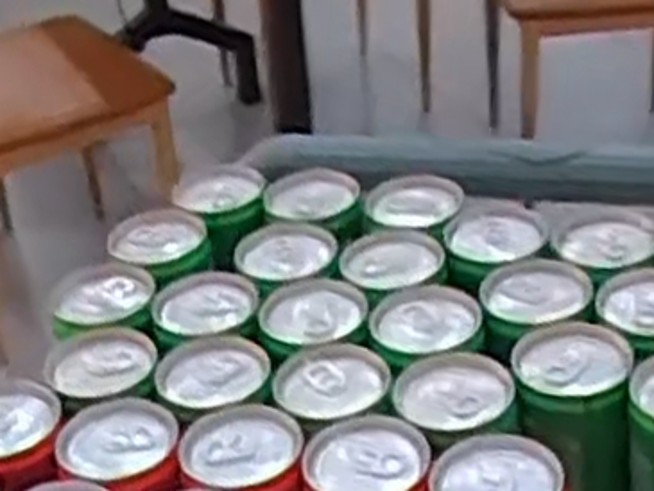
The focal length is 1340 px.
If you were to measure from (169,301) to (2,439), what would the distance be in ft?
0.374

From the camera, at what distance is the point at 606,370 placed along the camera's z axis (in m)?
0.597

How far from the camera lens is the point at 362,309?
660mm

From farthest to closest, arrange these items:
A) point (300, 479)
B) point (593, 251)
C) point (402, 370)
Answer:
point (593, 251)
point (402, 370)
point (300, 479)

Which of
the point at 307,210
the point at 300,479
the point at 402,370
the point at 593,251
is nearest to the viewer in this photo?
the point at 300,479

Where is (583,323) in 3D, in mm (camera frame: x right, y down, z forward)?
(119, 36, 623)

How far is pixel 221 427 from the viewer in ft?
1.933

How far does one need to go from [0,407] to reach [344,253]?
0.638 feet

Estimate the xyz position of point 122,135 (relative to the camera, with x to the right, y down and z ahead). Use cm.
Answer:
(-42.2, -22.8, 276.9)

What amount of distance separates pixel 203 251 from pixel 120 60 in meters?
2.076

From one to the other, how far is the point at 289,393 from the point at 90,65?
223.0cm

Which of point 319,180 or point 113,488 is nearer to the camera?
point 113,488

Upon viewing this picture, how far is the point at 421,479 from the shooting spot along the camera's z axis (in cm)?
55.5

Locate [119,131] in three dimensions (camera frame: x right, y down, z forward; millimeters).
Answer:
(-428, -234, 2757)

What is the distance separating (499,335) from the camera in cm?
63.6

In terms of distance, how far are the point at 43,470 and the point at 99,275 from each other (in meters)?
0.157

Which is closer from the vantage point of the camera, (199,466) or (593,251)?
(199,466)

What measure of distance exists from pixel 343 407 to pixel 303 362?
0.029 metres

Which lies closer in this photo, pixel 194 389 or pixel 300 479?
pixel 300 479

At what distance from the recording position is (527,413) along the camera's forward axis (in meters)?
0.589

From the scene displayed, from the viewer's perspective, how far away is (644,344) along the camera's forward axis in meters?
0.620

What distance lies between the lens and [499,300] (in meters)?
0.655

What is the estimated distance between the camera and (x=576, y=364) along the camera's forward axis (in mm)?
606
